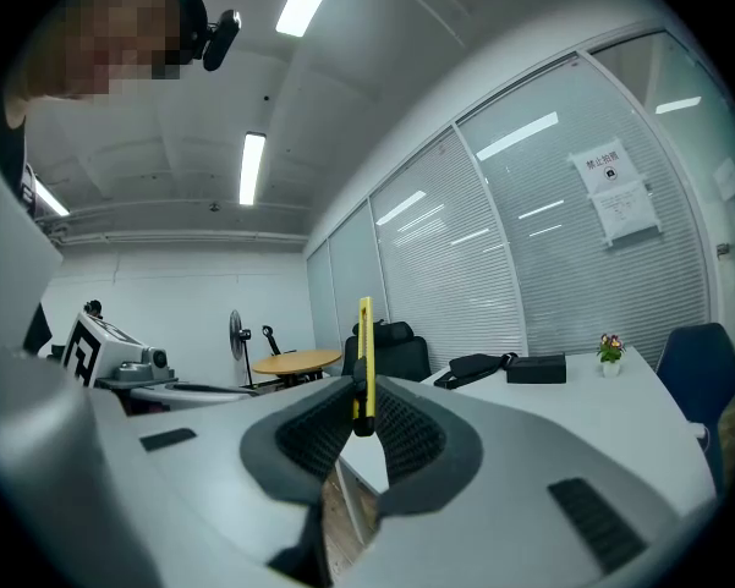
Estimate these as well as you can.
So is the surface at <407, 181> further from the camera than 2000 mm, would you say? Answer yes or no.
no

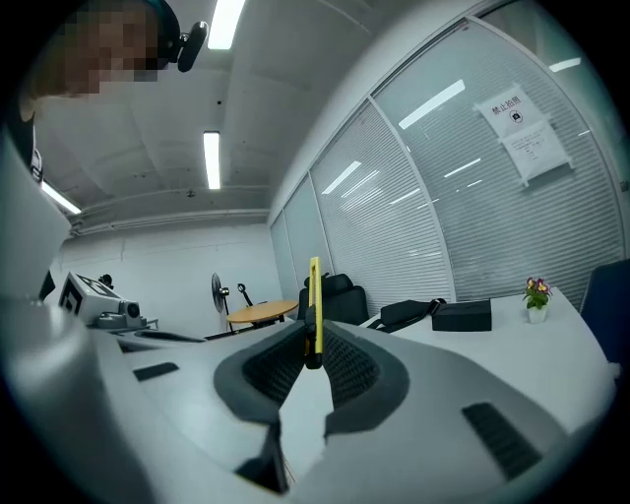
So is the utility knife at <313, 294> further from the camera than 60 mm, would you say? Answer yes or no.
yes

